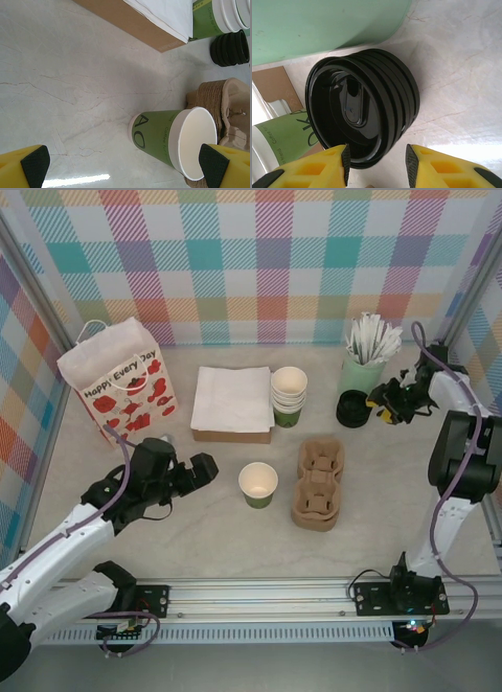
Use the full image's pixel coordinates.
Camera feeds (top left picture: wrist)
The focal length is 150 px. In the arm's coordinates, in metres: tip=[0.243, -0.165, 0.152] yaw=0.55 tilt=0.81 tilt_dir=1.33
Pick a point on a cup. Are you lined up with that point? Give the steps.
Cup: at (172, 136)
Where the gripper would land if it went straight down: (62, 129)
Error right in the picture ≈ 0.091 m
Error up in the picture ≈ -0.007 m
Picture right, in the arm's axes = (cos(yaw), sin(yaw)) = (cos(0.55), sin(0.55)) = (0.853, 0.523)
Picture up, in the arm's axes = (-sin(yaw), cos(yaw)) = (-0.523, 0.853)
Move = error right × picture right + error up × picture up = 0.091 × (0.853, 0.523) + (-0.007) × (-0.523, 0.853) = (0.081, 0.042) m
Target = tip + move = (0.243, -0.165) + (0.081, 0.042) = (0.324, -0.123) m
Length of the move = √(0.081² + 0.042²) = 0.091 m
Lined up (within 0.02 m)? 0.091 ≥ 0.02, so no
